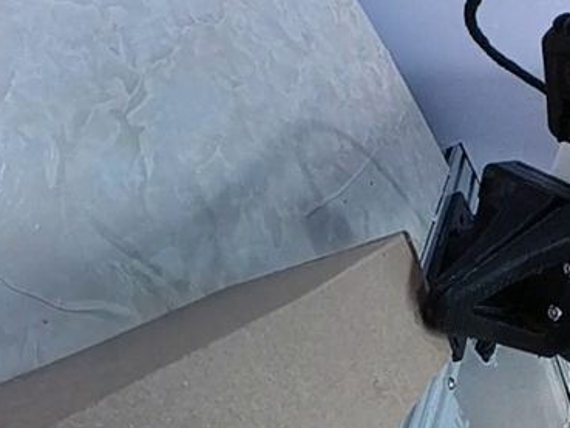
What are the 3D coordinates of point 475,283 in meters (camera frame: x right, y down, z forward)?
(0.067, 0.024, 0.185)

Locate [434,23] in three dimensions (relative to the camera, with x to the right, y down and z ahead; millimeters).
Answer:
(172, -216, 582)

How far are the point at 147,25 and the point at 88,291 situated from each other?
0.147m

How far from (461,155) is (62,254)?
0.551 meters

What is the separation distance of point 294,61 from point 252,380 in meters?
0.299

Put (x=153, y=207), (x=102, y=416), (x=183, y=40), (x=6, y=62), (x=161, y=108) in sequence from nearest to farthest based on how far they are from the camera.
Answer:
(x=102, y=416)
(x=6, y=62)
(x=153, y=207)
(x=161, y=108)
(x=183, y=40)

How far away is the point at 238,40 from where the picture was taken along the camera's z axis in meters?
0.329

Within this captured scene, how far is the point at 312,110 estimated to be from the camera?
0.373 meters

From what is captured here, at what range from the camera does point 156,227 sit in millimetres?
227

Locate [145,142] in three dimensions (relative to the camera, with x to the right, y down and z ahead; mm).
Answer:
(-62, -32, 238)

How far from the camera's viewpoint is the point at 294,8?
0.410 meters

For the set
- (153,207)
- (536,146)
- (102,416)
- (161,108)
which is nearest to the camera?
(102,416)

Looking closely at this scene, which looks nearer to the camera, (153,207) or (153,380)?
(153,380)

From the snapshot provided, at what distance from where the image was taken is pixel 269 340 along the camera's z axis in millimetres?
124

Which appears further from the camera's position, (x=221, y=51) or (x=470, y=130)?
(x=470, y=130)

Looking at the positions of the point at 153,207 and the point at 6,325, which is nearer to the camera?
the point at 6,325

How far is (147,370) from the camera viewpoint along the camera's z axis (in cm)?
10.2

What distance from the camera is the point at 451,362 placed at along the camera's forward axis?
0.422 m

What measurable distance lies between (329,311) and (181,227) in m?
0.112

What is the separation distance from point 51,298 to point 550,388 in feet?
2.422

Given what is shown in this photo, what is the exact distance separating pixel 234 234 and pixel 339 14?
11.78 inches

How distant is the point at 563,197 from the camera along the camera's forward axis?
20.8 cm

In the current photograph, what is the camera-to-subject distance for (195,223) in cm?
24.7
